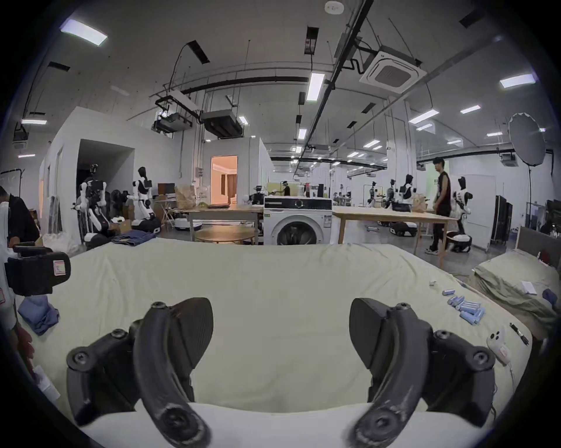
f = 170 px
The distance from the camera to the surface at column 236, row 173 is 6133 millimetres.
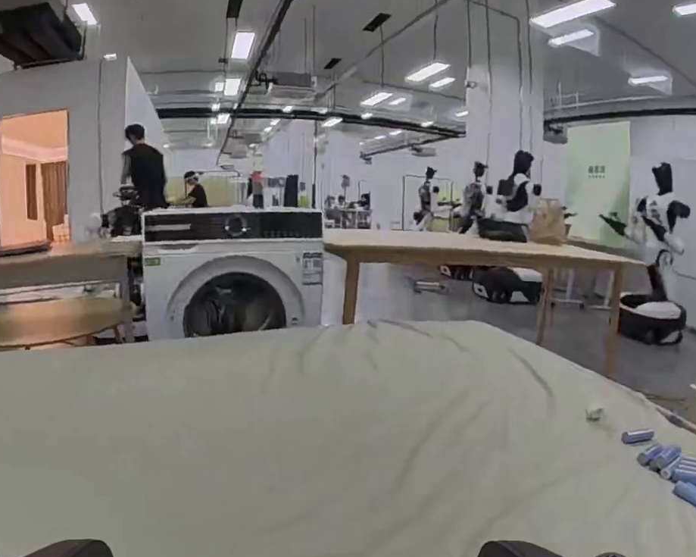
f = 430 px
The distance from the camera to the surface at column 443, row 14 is 6641 millimetres.
